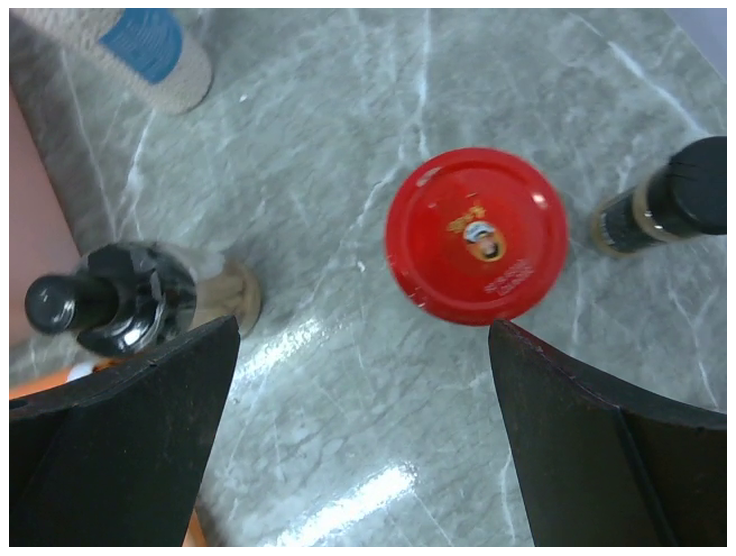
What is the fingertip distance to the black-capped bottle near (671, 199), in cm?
roughly 14.1 centimeters
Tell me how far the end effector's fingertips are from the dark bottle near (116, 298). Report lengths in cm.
approx 11.7 centimeters
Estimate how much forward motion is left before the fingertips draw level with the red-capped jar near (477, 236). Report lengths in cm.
3.1 centimeters from the fingertips.
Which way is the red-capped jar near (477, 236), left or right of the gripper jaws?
Easy: right.
